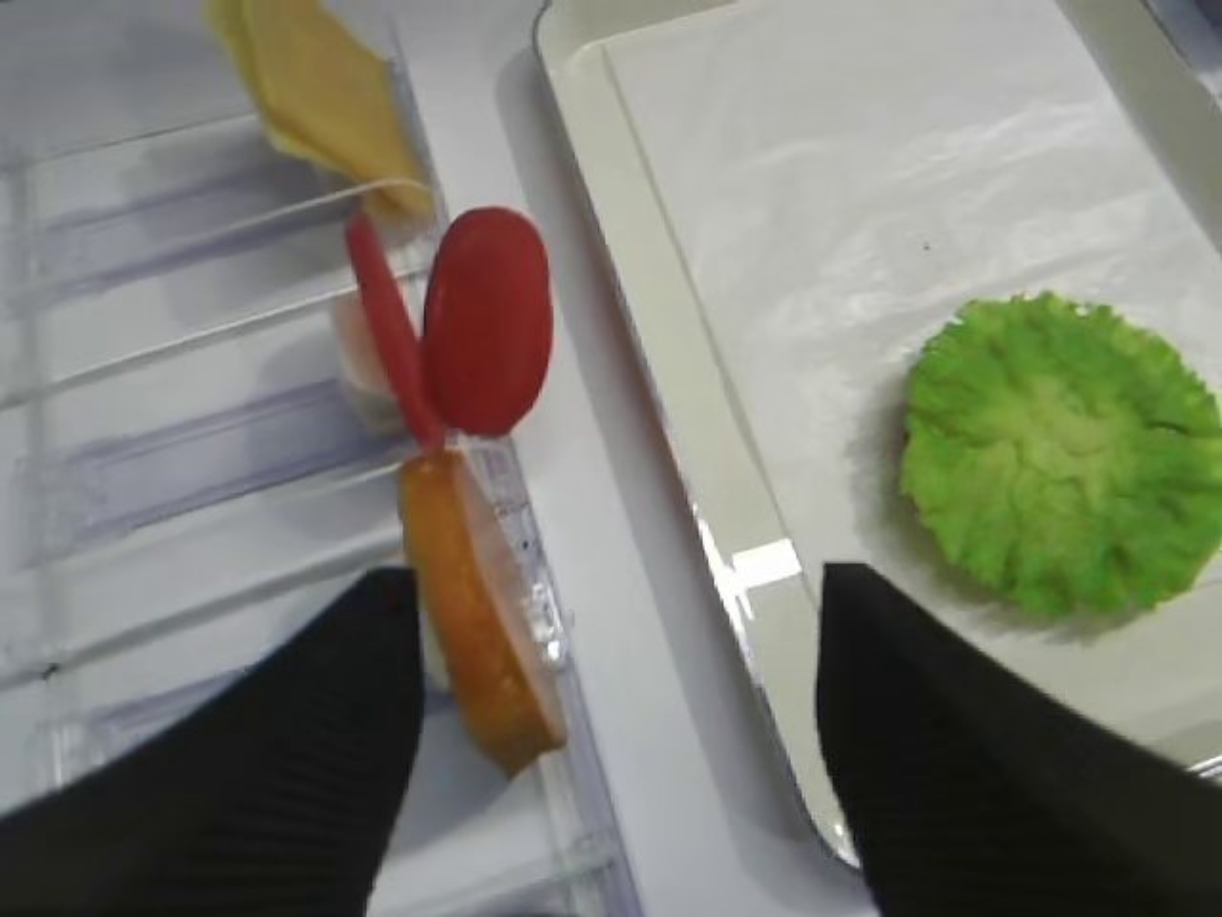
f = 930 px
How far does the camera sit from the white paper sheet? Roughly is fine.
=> 397 millimeters
